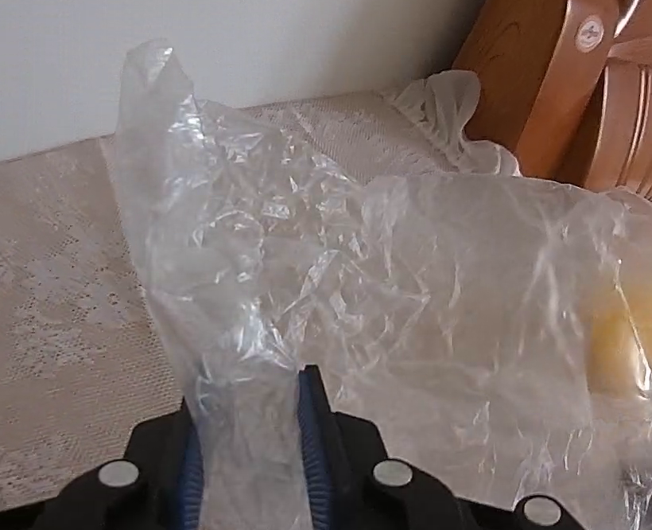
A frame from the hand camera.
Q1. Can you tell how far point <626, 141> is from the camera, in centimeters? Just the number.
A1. 53.7

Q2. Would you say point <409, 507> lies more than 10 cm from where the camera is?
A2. no

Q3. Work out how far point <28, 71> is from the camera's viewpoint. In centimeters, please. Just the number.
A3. 23.3

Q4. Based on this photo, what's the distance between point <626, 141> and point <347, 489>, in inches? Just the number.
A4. 25.1

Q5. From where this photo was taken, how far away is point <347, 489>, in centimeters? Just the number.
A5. 7.5

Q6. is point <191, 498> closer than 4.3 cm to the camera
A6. no

